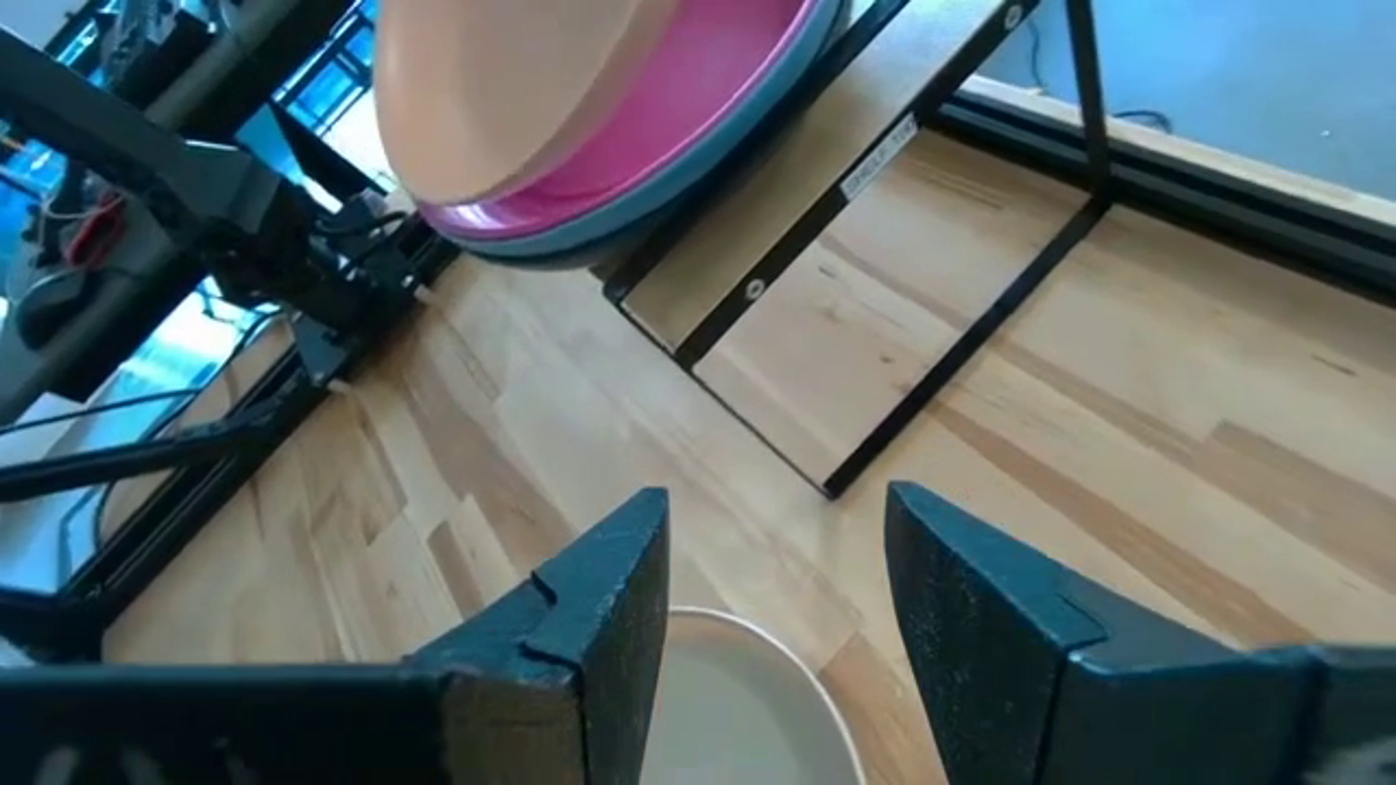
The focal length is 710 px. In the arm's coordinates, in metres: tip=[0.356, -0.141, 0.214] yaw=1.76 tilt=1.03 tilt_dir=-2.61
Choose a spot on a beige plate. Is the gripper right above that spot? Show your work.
Beige plate: at (749, 727)
Going straight down, the gripper lands at: (1017, 717)
Offset right in the picture ~ -0.115 m
Offset up in the picture ~ 0.003 m
Picture right, in the arm's axes = (cos(yaw), sin(yaw)) = (cos(1.76), sin(1.76)) = (-0.188, 0.982)
Picture up, in the arm's axes = (-sin(yaw), cos(yaw)) = (-0.982, -0.188)
Move = offset right * picture right + offset up * picture up = -0.115 * (-0.188, 0.982) + 0.003 * (-0.982, -0.188) = (0.019, -0.113) m
Goal = tip + move = (0.356, -0.141) + (0.019, -0.113) = (0.375, -0.254) m
Distance to move = sqrt(0.019**2 + (-0.113)**2) = 0.115 m
Lined up (within 0.02 m)? 0.115 >= 0.02, so no
